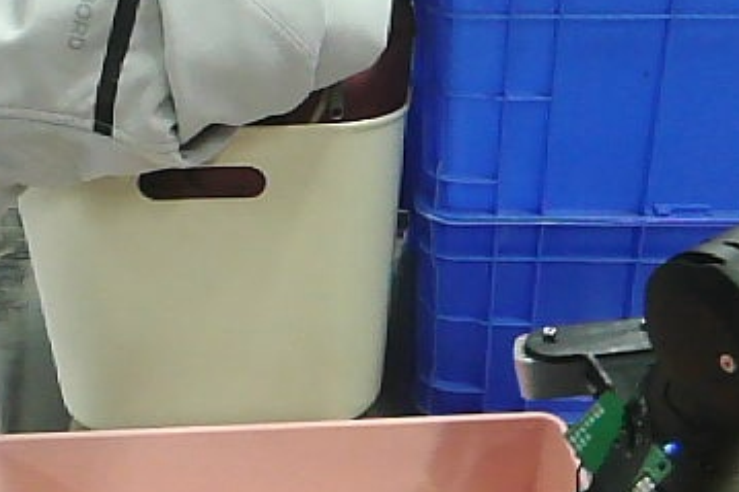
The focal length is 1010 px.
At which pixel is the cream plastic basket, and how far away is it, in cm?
(245, 280), 65.0 cm
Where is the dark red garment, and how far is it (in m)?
(381, 93), 0.638 m
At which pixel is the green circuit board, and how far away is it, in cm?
(602, 425), 37.8 cm
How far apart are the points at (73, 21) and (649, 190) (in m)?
0.359
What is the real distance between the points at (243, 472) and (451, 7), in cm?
29.2
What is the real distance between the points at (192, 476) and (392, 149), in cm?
23.2
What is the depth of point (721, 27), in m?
0.599
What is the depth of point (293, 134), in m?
0.607
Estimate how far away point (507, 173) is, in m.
0.635
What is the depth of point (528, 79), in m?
0.609
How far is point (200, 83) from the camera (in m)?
0.499
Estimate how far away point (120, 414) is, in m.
0.691
